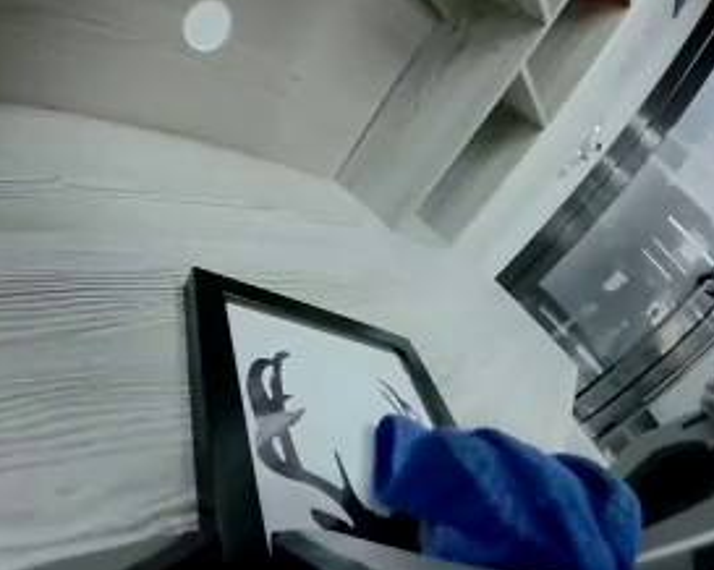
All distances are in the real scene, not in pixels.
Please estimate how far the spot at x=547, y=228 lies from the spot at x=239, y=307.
Best guess: 2347 millimetres.

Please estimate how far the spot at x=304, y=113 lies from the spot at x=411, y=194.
Best guess: 177 millimetres.

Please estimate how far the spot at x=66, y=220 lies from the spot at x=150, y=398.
Best guess: 116 millimetres.

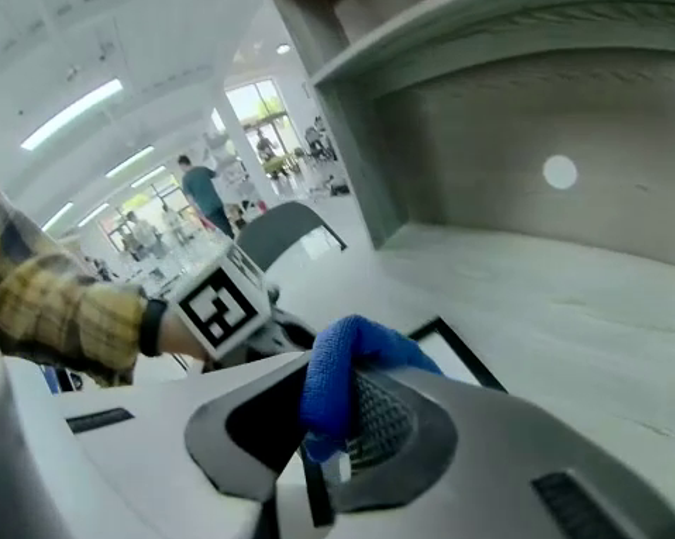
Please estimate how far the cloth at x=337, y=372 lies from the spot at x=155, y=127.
Best guess: 4869 millimetres.

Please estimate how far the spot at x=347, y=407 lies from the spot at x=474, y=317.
Best guess: 239 millimetres.

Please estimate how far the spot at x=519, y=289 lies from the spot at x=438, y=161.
Best guess: 259 millimetres.

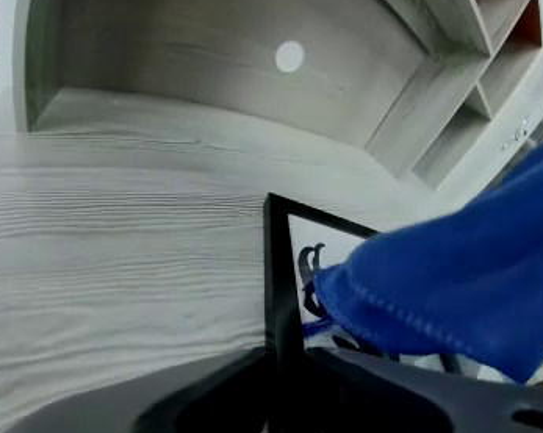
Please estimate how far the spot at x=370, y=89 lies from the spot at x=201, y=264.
Best guess: 498 millimetres.

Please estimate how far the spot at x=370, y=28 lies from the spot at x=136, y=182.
Best guess: 448 millimetres.

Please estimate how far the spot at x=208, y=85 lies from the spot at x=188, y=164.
Best guess: 192 millimetres.

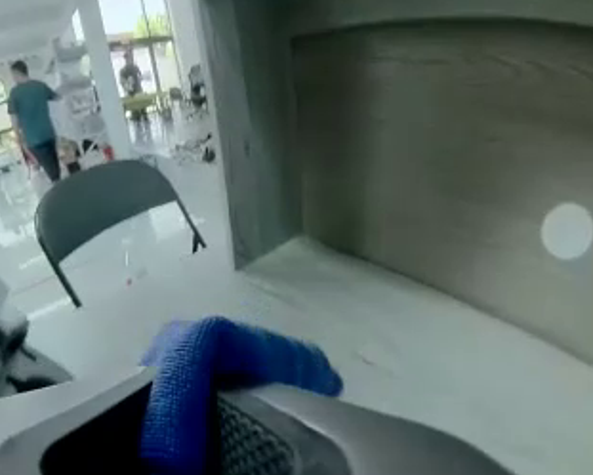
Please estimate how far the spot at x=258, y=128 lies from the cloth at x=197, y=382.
Best guess: 294 millimetres.

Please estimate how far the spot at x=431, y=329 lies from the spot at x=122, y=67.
Best guess: 4331 millimetres.

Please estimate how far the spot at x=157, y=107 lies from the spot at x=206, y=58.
Best guess: 4125 millimetres.

